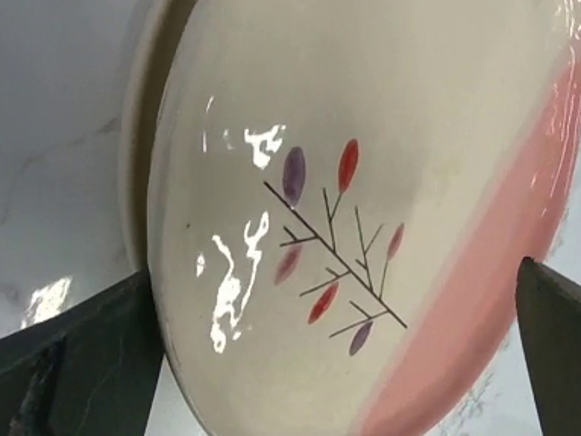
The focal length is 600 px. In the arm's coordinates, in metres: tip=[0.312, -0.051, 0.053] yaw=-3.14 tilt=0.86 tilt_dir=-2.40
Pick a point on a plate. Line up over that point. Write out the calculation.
Plate: pixel (375, 102)
Spot straight below the gripper: (296, 254)
Offset right in the image ≈ 0.030 m
Offset up in the image ≈ 0.038 m
Image right, in the arm's axes = (cos(yaw), sin(yaw)) = (cos(-3.14), sin(-3.14)) = (-1.000, -0.002)
Image up, in the arm's axes = (-sin(yaw), cos(yaw)) = (0.002, -1.000)
Move = offset right × image right + offset up × image up = 0.030 × (-1.000, -0.002) + 0.038 × (0.002, -1.000) = (-0.030, -0.038) m
Goal = tip + move = (0.312, -0.051) + (-0.030, -0.038) = (0.282, -0.089) m
Distance to move = √((-0.030)² + (-0.038)²) = 0.048 m
Lined up already (within 0.02 m)? 0.048 ≥ 0.02, so no
